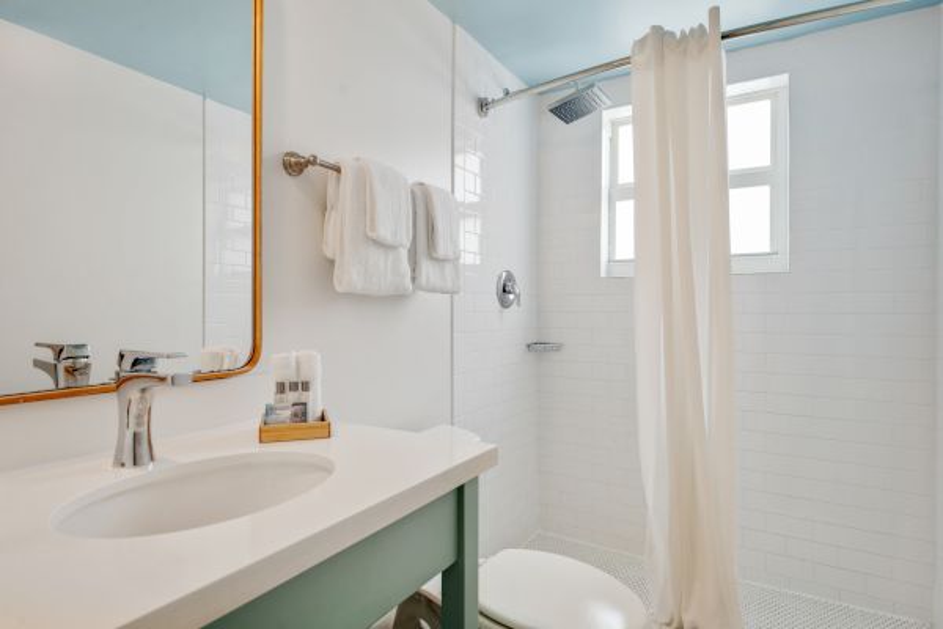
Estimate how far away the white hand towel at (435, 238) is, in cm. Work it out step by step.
Endpoints: (435, 185), (435, 293)
Real span ≈ 33.5 cm
Span in the image = 293 - 185 = 108 px
Focal length ≈ 540 px
Depth = focal length * real span / span in the image = 540 * 33.5 / 108 = 167.5 cm
